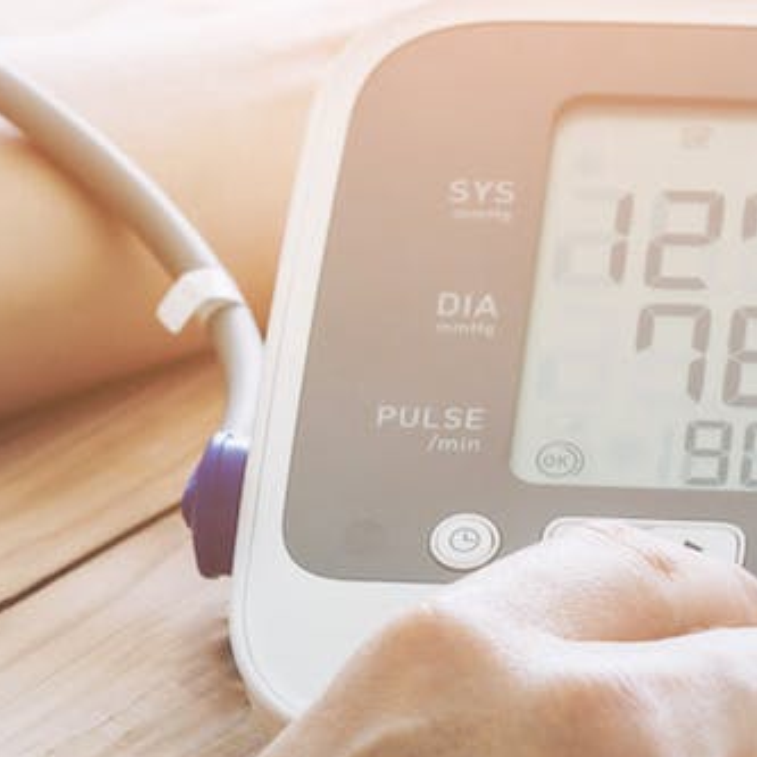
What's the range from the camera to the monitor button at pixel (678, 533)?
About 0.502 m.
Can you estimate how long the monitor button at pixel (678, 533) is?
About 0.028 m.
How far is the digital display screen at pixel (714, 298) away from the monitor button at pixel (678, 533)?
About 0.038 m.
